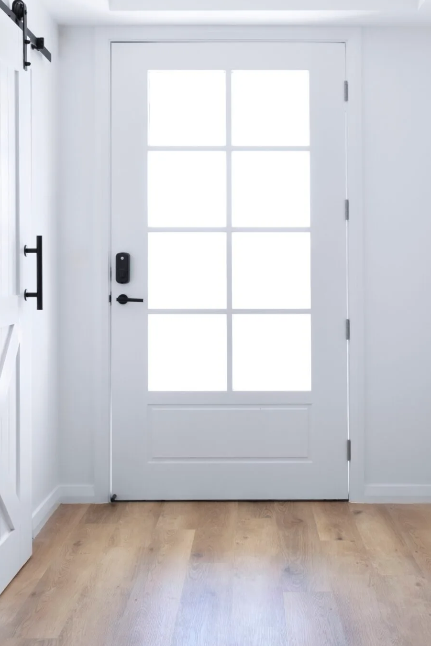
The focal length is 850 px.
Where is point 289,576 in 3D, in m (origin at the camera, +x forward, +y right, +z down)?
(3.16, 0.27, 0.91)

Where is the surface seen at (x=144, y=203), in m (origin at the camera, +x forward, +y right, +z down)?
(4.10, -0.35, -0.58)

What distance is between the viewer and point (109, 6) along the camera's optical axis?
3790 mm

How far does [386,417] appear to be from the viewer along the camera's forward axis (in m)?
4.11

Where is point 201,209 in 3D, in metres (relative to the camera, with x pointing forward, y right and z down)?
(4.08, -0.07, -0.56)

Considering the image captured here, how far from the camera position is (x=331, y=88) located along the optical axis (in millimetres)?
4010

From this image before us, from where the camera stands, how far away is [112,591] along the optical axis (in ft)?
10.1

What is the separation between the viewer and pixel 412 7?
12.2 feet

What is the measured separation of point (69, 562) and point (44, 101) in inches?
78.0

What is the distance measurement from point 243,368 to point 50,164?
1332 mm

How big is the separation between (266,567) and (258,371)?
110 cm

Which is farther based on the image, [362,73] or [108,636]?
[362,73]

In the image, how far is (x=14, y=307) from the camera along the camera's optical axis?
321cm

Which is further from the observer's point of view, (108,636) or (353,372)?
(353,372)

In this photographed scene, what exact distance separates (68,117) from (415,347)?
6.62 feet

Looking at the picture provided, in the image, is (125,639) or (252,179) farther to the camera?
(252,179)

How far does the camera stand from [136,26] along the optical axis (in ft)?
13.2

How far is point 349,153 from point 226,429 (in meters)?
1.46

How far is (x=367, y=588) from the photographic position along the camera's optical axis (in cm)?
303

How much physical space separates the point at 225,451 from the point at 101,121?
170 cm

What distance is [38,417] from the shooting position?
381 centimetres
